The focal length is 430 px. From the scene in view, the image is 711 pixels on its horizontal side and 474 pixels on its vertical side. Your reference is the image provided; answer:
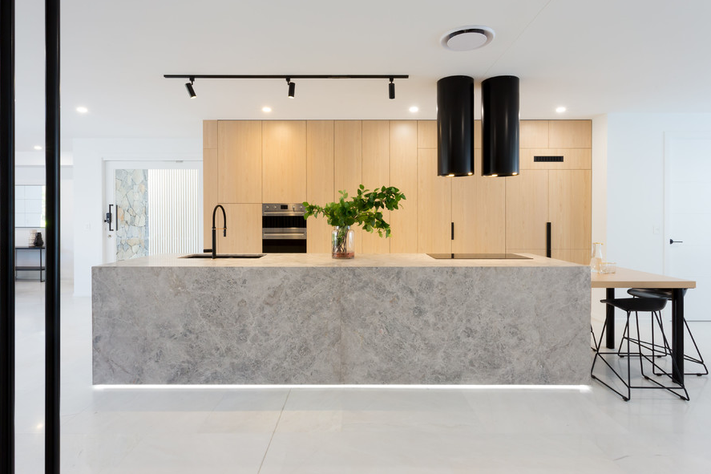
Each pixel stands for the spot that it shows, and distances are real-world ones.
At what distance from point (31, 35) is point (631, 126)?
5426 millimetres

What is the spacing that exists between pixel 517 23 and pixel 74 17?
101 inches

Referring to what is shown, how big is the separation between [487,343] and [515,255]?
95 centimetres

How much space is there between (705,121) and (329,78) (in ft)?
13.8

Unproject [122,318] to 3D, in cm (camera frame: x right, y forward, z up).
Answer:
(-142, 257, -49)

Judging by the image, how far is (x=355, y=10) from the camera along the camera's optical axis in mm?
2359

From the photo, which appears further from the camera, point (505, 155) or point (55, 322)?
point (505, 155)

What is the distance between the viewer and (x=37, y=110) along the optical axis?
14.2 ft

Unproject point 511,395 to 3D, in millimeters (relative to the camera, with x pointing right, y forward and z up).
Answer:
(930, 2609, -949)

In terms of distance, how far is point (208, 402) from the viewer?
8.09 feet

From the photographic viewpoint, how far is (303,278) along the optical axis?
104 inches

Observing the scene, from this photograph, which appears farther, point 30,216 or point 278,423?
point 30,216

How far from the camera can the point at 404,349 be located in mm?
2680

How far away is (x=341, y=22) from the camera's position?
250 cm

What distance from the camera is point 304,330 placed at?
8.70 ft

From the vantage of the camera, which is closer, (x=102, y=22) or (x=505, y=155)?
(x=102, y=22)

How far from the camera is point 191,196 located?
6001 millimetres

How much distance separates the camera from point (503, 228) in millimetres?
4938

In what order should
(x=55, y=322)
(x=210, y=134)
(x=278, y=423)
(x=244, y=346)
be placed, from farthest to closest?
(x=210, y=134) > (x=244, y=346) > (x=278, y=423) > (x=55, y=322)

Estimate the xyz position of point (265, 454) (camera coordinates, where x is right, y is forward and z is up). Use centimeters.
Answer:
(-41, 195, -98)

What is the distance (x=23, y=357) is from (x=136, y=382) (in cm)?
139

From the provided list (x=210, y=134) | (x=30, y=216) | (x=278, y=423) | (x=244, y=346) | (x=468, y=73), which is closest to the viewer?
(x=278, y=423)

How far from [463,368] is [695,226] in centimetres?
384
